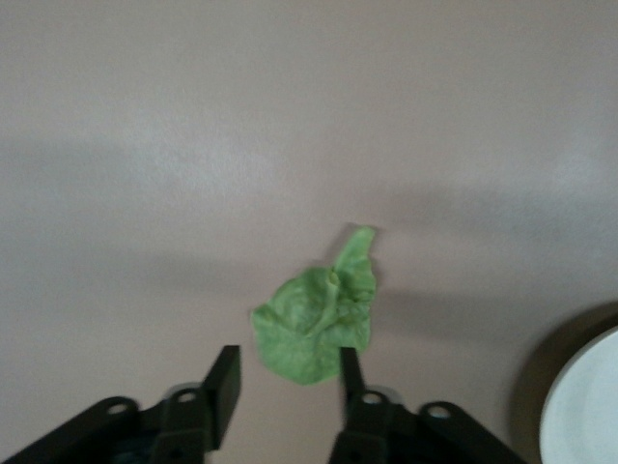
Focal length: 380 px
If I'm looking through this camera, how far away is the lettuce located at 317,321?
Around 0.305 m.

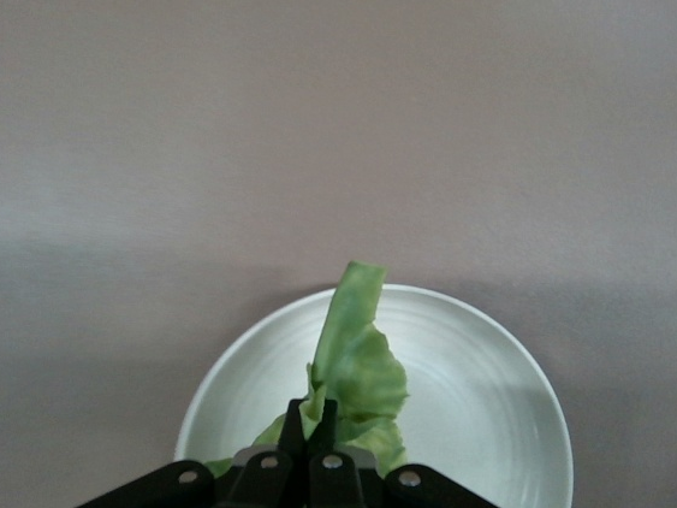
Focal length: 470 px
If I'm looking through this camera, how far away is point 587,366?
Around 0.259 m.

